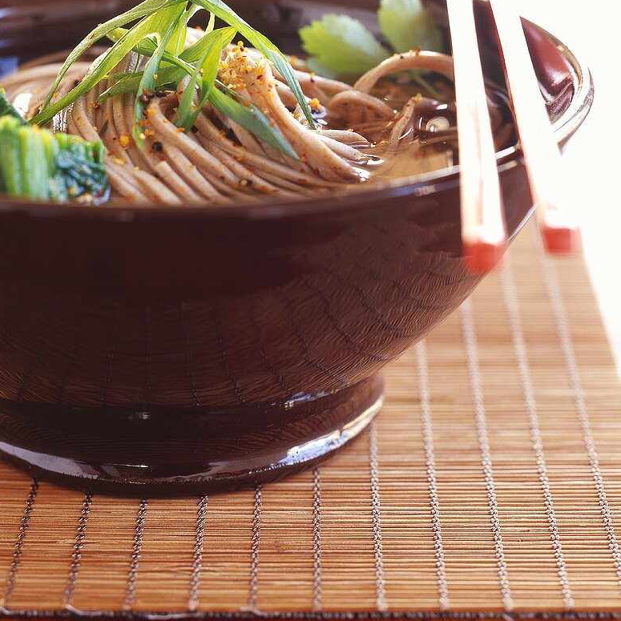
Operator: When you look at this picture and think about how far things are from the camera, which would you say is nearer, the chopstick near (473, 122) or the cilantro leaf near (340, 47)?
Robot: the chopstick
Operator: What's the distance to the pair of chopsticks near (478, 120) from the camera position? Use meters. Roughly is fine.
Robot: 0.37 meters
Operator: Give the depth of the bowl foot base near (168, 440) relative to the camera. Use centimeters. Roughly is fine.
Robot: 41 centimeters
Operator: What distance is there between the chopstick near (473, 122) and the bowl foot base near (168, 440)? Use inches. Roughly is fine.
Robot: 4 inches
